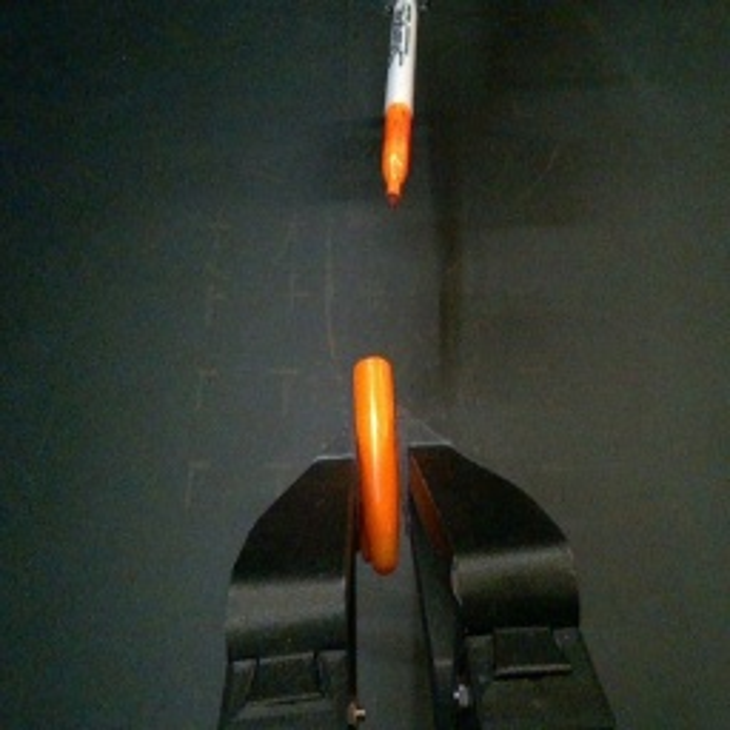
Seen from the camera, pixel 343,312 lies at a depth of two hundred sixty-six millimetres.
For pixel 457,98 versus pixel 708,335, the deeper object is pixel 457,98.
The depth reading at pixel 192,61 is three hundred forty-three millimetres.
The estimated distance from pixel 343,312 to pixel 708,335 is two hundred five millimetres.
